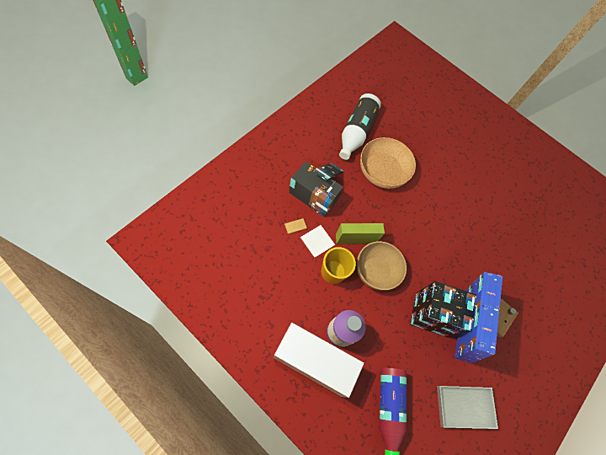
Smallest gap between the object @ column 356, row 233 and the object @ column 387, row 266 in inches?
0.4 inches.
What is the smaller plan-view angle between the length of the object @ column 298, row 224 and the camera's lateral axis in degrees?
20 deg.
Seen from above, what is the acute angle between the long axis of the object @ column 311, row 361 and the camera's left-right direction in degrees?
28 deg.
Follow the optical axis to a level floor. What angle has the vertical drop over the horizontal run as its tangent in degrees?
67 deg.
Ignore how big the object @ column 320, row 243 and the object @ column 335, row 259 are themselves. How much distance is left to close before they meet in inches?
1.0 inches.
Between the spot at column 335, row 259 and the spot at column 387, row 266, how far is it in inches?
5.5 inches.
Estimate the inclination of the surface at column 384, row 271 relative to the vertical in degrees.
90 deg.
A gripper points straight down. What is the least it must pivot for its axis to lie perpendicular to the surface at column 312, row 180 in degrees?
0 deg.
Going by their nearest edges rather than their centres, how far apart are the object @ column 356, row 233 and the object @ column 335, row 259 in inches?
1.5 inches.
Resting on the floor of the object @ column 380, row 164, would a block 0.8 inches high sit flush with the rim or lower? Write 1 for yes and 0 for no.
1
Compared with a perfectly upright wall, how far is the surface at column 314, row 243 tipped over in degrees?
90 deg.
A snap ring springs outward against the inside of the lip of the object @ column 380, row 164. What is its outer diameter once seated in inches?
6.0 inches.
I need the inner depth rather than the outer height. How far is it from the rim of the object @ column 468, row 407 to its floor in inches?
0.5 inches.
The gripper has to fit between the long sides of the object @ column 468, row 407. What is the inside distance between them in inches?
3.2 inches.
